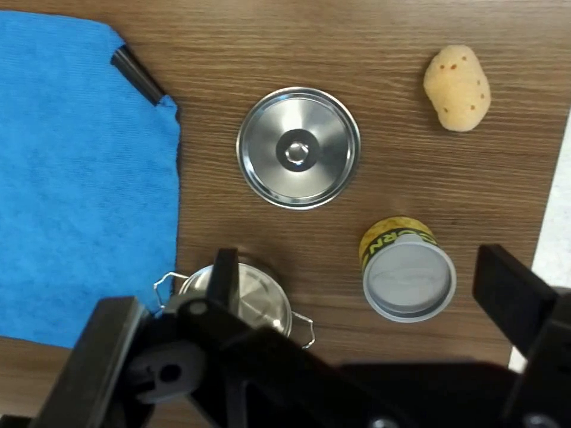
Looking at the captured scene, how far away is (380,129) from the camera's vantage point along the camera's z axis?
347 mm

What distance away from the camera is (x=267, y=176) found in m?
0.359

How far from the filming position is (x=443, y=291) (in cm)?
33.5

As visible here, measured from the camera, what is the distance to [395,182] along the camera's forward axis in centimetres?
35.7

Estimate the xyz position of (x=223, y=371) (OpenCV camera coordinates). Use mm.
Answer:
(-13, 34, 95)

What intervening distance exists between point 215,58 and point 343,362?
0.965 ft

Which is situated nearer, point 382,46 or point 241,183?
point 382,46

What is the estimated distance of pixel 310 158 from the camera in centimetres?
35.1

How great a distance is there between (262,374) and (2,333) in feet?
1.508

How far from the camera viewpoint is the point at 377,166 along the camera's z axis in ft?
1.164

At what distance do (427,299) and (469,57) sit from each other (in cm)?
18.0

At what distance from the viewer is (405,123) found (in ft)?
1.127

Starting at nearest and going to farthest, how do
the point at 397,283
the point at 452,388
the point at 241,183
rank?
the point at 452,388
the point at 397,283
the point at 241,183

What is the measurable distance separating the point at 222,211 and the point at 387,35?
0.634ft

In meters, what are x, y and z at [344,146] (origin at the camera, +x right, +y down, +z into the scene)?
(0.047, -0.054, 0.346)

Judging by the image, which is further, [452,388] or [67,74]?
[67,74]

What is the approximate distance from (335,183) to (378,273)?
0.080 meters

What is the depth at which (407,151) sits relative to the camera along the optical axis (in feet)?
1.147

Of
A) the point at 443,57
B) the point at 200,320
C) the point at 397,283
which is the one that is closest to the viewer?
the point at 200,320

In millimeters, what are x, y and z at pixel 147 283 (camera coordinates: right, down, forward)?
(-128, 65, 404)

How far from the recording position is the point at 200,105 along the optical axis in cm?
35.6

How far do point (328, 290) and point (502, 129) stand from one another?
0.636 ft

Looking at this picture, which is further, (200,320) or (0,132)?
(0,132)
